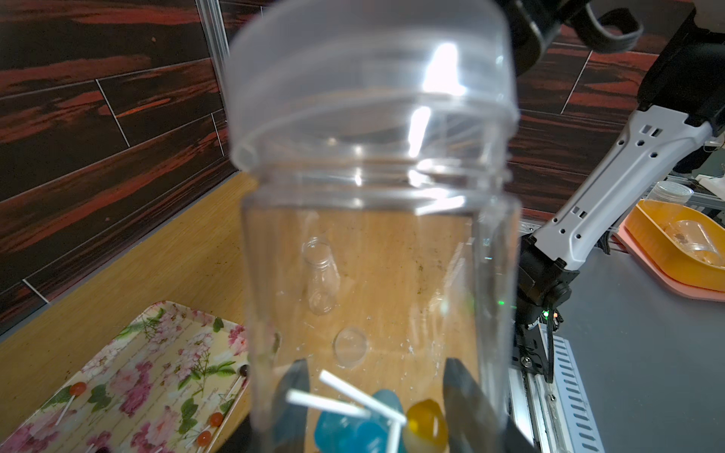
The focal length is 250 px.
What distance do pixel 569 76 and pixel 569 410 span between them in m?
0.56

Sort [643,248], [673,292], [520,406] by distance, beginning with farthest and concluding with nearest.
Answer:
[643,248]
[673,292]
[520,406]

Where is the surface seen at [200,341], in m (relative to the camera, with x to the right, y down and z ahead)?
(-0.256, 0.157, 0.379)

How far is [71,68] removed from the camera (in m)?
0.39

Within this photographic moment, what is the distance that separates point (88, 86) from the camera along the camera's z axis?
16.10 inches

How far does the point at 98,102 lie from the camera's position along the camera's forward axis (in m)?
0.42

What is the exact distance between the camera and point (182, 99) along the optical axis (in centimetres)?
56.5

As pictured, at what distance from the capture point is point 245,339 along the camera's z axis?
38.6cm

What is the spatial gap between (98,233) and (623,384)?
36.03 inches

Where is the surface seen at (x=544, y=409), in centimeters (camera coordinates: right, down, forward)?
(24.3, 23.7, 35.8)

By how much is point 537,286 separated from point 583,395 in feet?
0.54

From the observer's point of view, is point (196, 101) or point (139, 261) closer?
point (139, 261)

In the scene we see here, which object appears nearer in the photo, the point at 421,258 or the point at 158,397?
the point at 421,258

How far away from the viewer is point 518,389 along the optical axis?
1.232 feet

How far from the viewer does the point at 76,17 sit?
14.98 inches

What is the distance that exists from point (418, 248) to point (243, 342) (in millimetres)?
388

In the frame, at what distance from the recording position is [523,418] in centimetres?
34.8
